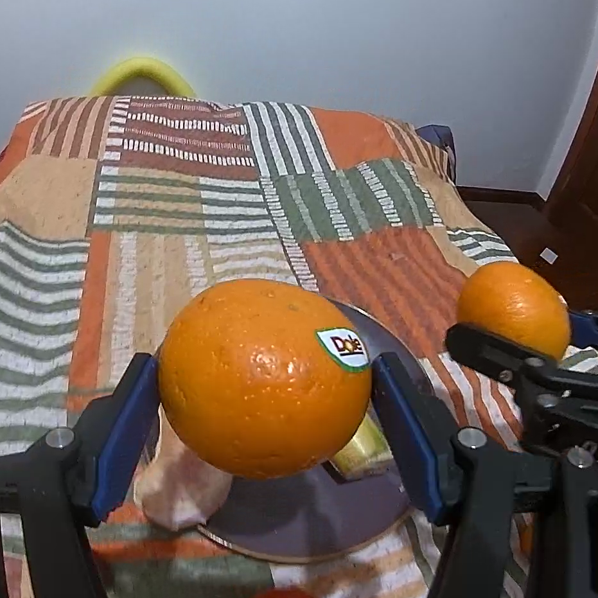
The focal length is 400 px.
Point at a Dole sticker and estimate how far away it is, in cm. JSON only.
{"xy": [343, 343], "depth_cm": 10.4}
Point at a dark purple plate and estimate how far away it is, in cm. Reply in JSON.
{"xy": [304, 518], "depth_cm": 19.0}
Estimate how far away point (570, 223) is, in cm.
164.1
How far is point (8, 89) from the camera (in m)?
1.02
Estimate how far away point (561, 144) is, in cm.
166.4
